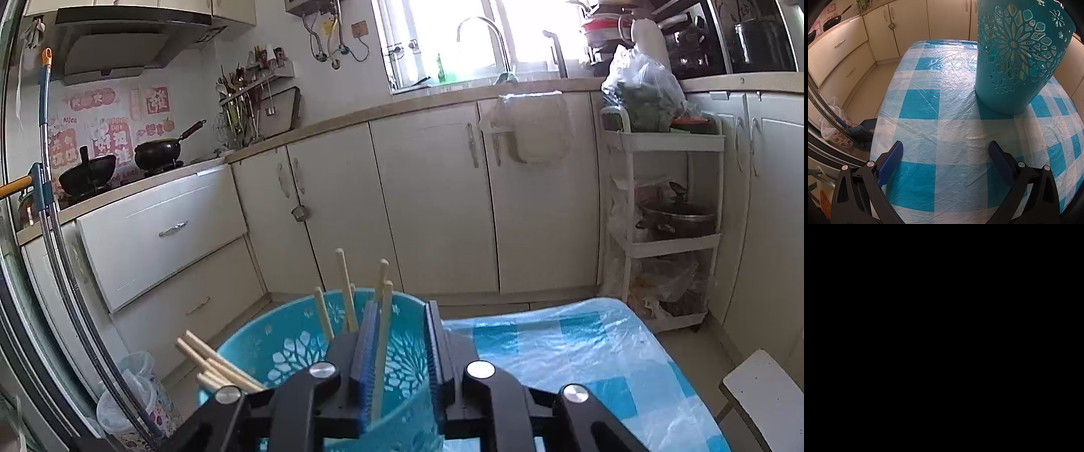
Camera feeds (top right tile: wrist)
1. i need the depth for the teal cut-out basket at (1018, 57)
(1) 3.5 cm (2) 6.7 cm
2
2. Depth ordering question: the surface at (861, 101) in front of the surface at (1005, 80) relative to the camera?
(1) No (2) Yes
1
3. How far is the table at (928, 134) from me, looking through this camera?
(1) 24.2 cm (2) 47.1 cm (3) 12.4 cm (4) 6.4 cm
3
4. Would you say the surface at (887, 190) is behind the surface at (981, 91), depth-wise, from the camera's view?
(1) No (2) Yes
1
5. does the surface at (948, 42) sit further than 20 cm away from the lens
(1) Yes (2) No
1
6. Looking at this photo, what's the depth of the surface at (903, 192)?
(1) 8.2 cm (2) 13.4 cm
1
